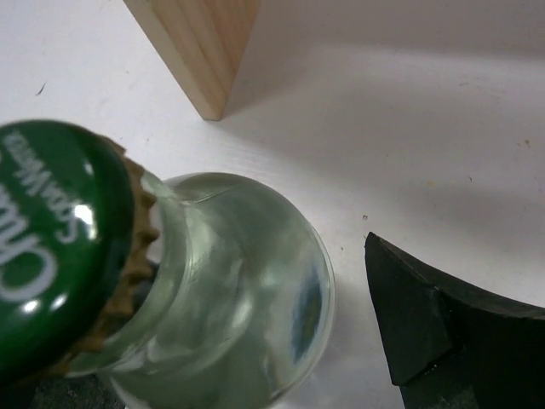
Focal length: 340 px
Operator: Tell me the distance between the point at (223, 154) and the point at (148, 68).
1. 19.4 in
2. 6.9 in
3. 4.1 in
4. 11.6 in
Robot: 3. 4.1 in
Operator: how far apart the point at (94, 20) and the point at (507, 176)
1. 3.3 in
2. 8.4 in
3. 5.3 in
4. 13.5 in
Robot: 4. 13.5 in
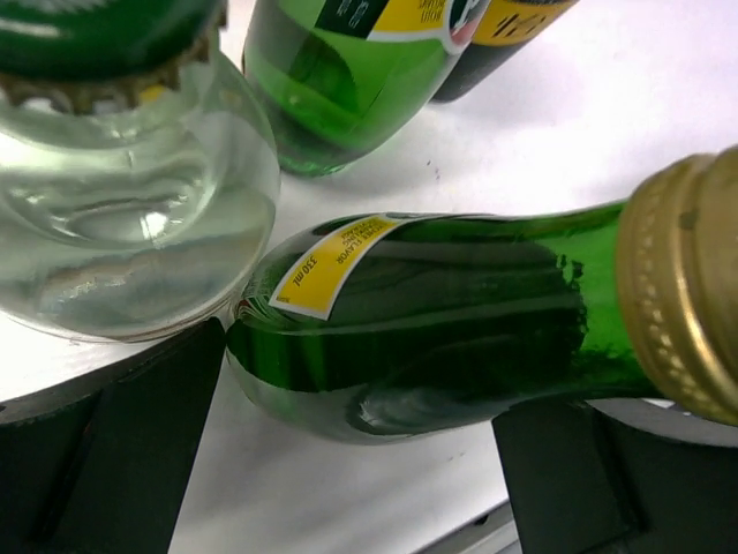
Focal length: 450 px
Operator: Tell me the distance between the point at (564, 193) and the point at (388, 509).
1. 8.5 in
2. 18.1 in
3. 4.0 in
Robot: 1. 8.5 in
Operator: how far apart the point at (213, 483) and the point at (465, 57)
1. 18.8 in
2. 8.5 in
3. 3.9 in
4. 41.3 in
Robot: 2. 8.5 in
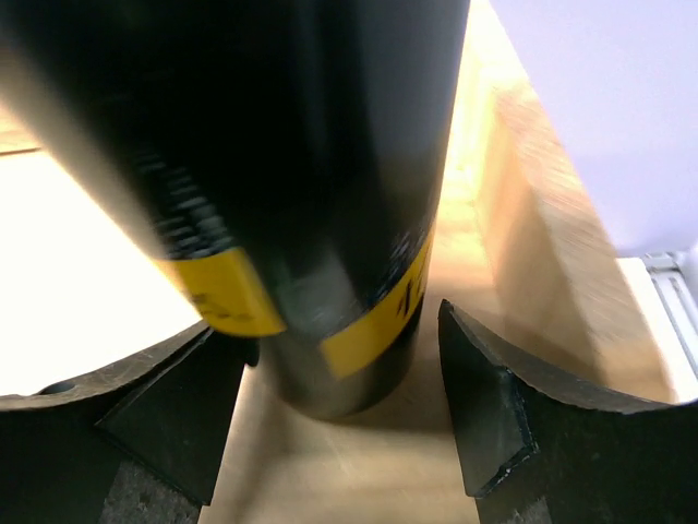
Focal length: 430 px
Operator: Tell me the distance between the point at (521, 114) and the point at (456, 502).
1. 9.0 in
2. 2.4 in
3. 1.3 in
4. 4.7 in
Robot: 4. 4.7 in
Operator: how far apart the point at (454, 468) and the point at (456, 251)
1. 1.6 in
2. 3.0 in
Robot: 2. 3.0 in
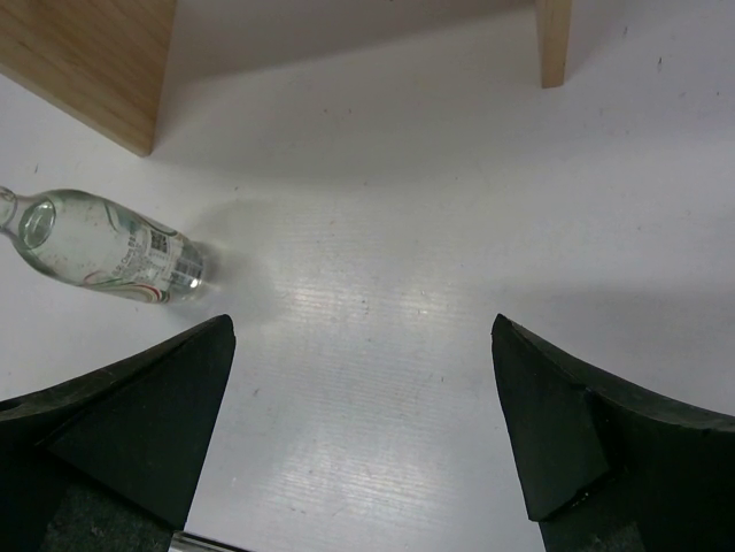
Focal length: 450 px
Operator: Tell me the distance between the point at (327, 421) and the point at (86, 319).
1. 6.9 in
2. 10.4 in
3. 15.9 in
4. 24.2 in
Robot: 2. 10.4 in
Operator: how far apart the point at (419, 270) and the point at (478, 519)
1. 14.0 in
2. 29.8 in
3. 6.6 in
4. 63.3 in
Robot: 3. 6.6 in
